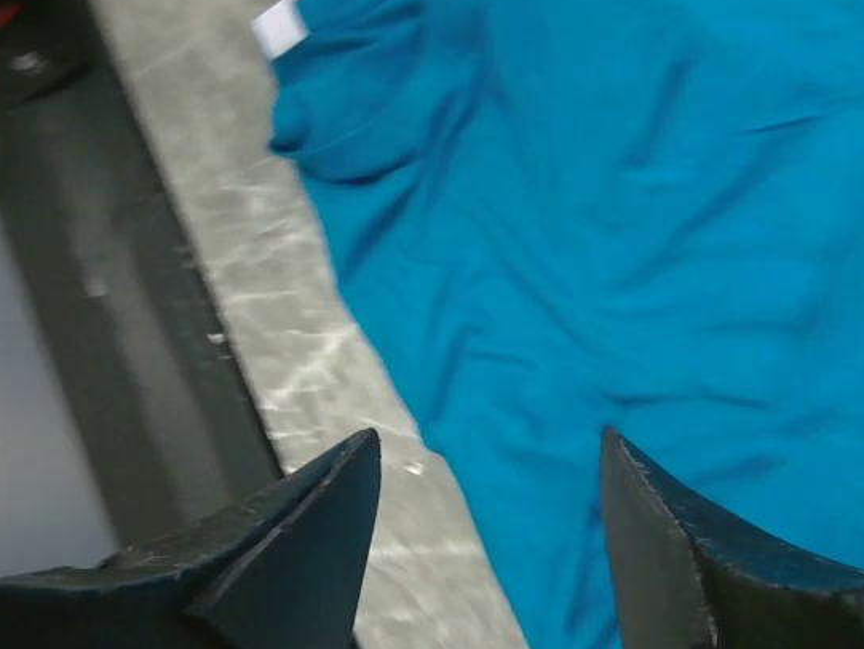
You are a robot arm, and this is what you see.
Relative to my gripper, is the cloth at pixel <697, 221> on the left or the right?
Answer:
Right.
The gripper must shift which way to line up with the white label at pixel <281, 27>, left or right?
Answer:
Left.
Where along the depth axis is the white label at pixel <281, 27>, counting from the camera? In centimeters, please.
Answer:
35.2cm.
From the fingertips, how far forward (along the gripper axis) is the cloth at pixel <697, 221>? In centimeters, please.
Answer:
18.9cm.
